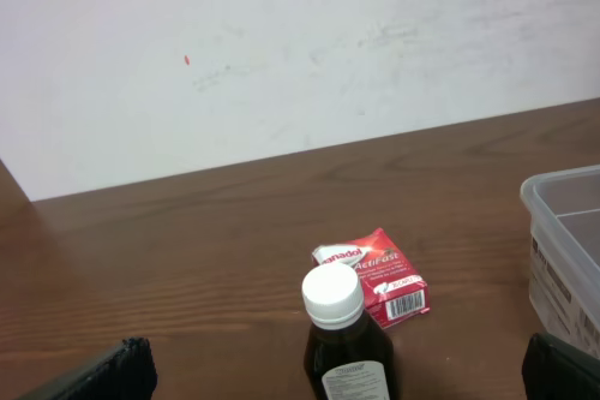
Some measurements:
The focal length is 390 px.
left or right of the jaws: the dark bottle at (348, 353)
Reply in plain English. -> Looks like right.
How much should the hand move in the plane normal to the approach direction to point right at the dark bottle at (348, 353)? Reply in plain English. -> You'd move 11 mm to the right and 84 mm down.
